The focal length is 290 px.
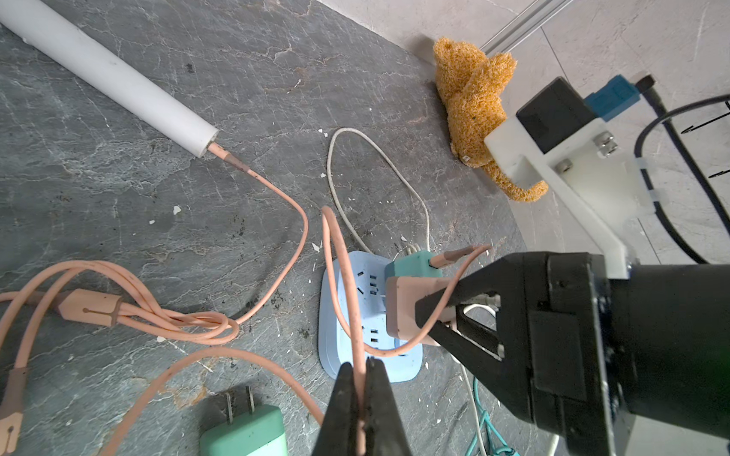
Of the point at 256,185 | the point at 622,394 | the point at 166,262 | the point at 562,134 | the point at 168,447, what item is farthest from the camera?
the point at 256,185

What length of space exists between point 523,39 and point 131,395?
2.663ft

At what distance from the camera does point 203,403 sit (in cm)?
17.3

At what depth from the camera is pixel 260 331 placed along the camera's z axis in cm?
20.8

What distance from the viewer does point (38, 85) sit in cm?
16.9

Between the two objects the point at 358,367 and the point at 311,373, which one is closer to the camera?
the point at 358,367

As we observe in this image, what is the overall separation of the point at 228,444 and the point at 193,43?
28.7cm

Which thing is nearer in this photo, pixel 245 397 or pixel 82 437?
pixel 82 437

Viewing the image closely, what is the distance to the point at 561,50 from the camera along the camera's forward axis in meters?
0.579

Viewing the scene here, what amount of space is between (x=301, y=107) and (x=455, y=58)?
13.17 inches

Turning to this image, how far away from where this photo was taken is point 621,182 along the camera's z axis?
0.127 m

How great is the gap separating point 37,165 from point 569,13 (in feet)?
2.635

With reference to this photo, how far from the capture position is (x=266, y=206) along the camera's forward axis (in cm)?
24.3

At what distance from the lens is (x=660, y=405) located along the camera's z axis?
0.105m

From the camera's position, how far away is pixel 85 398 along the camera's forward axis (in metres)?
0.143

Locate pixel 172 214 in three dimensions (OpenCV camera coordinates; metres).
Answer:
(-0.131, -0.009, 0.195)

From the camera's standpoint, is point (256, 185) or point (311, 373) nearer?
point (311, 373)

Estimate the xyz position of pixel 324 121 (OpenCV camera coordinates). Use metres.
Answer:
(-0.047, -0.114, 0.326)

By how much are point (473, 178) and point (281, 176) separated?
1.322 ft

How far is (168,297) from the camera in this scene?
179 millimetres

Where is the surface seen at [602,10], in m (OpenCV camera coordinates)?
(0.443, -0.379, 0.529)

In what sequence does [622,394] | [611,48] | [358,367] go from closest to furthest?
[358,367] < [622,394] < [611,48]

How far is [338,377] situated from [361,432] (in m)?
0.018
